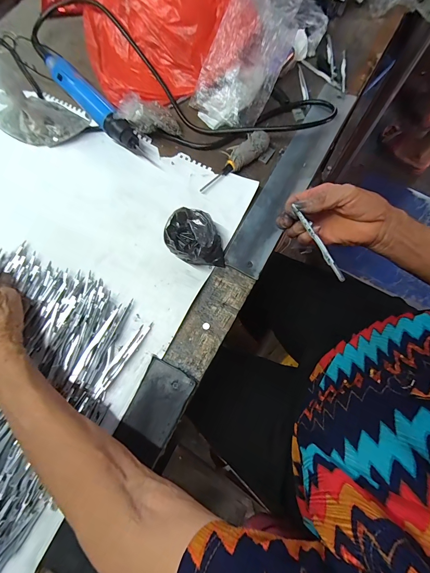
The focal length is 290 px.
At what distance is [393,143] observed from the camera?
3.921 ft

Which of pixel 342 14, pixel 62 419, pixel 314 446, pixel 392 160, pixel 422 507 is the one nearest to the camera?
pixel 422 507

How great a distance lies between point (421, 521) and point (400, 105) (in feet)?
5.272

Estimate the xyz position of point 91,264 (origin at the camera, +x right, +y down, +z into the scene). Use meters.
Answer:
(-0.158, -0.028, 0.372)

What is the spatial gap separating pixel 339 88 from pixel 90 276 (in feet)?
1.530

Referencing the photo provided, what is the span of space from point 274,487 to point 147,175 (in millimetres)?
458

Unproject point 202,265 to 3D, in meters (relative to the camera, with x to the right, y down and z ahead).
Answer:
(-0.016, -0.026, 0.373)

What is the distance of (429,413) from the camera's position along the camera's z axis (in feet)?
0.667

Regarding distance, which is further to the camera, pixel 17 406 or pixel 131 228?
pixel 131 228

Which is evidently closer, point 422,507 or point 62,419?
point 422,507

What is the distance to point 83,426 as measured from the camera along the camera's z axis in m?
0.242

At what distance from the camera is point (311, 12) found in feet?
1.561

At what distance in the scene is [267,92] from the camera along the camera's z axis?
42.6 cm

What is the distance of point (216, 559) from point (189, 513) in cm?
5.2

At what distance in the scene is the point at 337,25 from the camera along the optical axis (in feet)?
1.675

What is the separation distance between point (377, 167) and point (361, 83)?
0.904 m

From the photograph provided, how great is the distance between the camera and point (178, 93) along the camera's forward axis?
45.3cm

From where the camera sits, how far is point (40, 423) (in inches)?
9.12

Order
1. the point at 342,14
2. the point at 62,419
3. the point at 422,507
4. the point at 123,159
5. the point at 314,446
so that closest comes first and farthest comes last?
the point at 422,507 < the point at 62,419 < the point at 314,446 < the point at 123,159 < the point at 342,14

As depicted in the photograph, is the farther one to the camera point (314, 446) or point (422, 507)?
point (314, 446)

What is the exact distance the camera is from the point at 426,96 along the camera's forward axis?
4.091 feet

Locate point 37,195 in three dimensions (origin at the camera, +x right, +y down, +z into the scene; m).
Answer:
(-0.246, -0.126, 0.404)

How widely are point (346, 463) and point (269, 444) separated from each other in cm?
20.8
